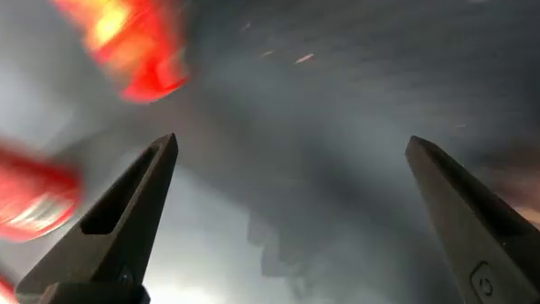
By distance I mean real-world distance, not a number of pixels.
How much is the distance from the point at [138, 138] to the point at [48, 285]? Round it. 0.27 meters.
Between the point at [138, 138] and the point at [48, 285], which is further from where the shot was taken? The point at [138, 138].
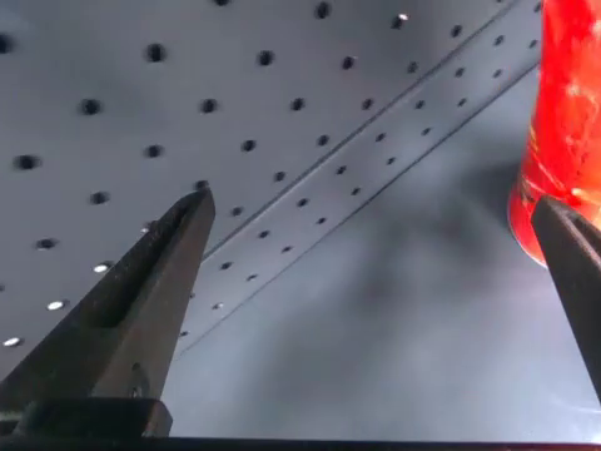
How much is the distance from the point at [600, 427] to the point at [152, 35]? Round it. 0.21 meters.
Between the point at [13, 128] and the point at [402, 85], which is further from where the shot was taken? The point at [402, 85].
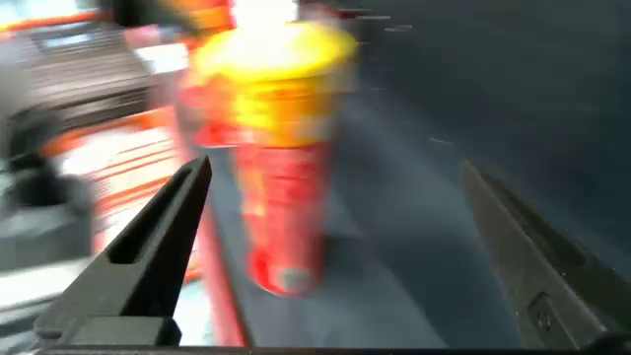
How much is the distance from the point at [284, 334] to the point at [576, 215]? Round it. 0.32 meters.
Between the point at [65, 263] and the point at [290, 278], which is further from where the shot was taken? The point at [65, 263].
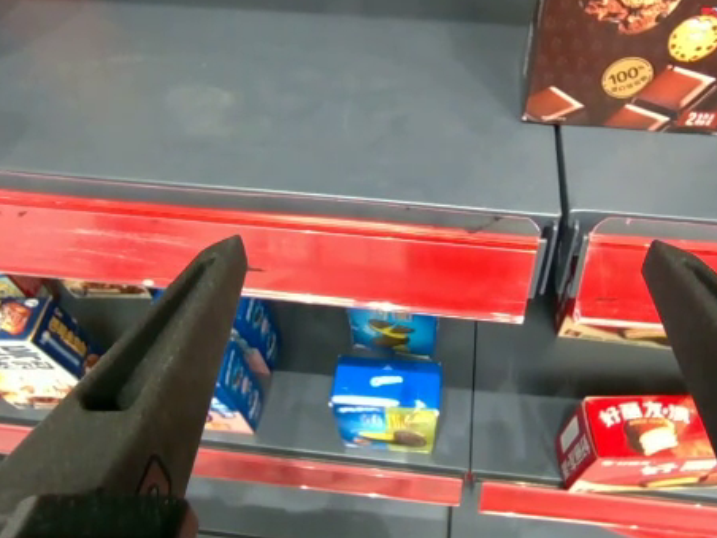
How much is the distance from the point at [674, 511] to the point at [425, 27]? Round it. 0.51 meters.
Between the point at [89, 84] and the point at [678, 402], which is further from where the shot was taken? The point at [678, 402].
